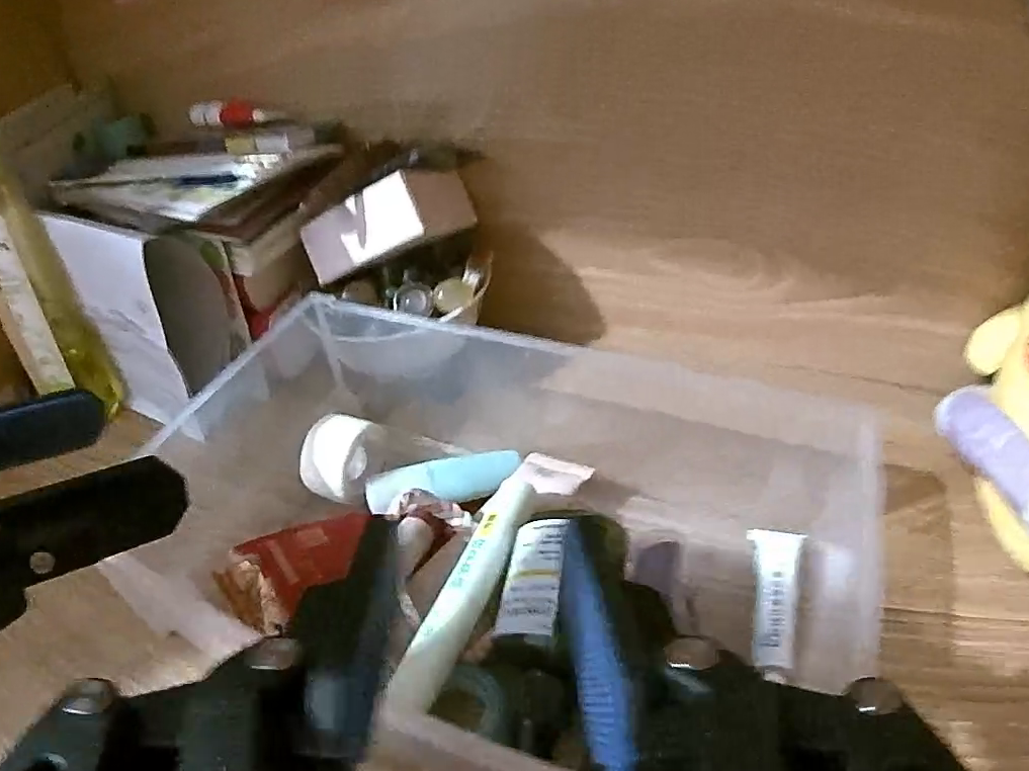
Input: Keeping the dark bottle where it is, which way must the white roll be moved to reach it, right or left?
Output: Right
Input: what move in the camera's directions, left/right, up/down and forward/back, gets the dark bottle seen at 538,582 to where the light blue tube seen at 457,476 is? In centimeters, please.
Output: Left 2.8 centimetres, up 2.3 centimetres, forward 8.1 centimetres
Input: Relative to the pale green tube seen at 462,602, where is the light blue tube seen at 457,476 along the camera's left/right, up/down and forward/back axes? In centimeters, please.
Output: Left 0.3 centimetres, up 3.5 centimetres, forward 6.7 centimetres
